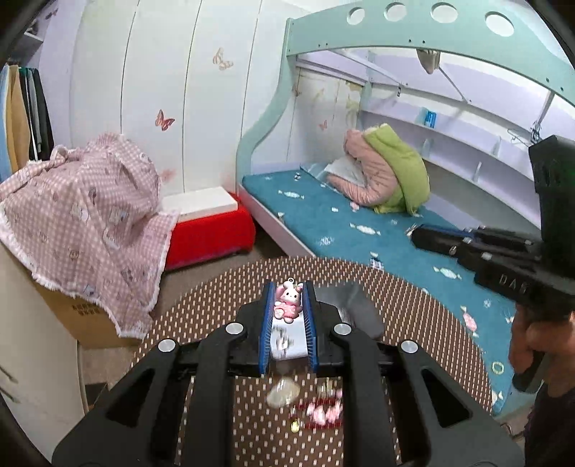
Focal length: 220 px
(1) Give me the depth of the surface at (175, 231). Answer in m. Number only.
Solution: 1.08
(2) Can you tell me which is farther away, the surface at (186, 180) or the surface at (327, 233)?
Solution: surface at (186, 180)
(3) How far into the scene is the surface at (445, 177), counting from the camera? Answer in m. Number only.
Solution: 1.31
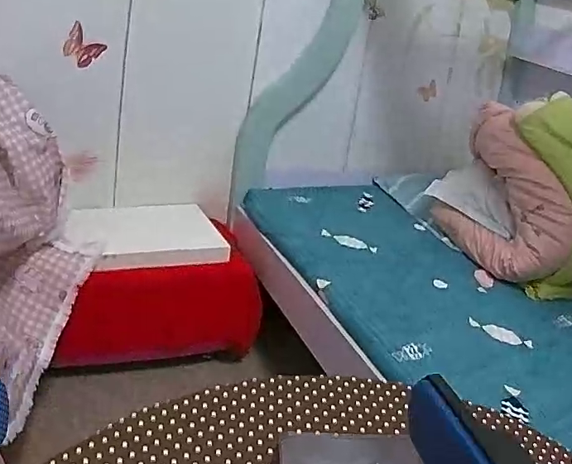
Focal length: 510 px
(4) Give me the depth of the surface at (403, 447). Answer in m. Number only.
Solution: 0.33
(5) Can you tell me which is farther away, the surface at (516, 77) or the surface at (494, 279)?
Solution: surface at (516, 77)
(6) How far into the scene is the surface at (402, 143), counting from the camera? Answer in m. Number only.
Solution: 1.87
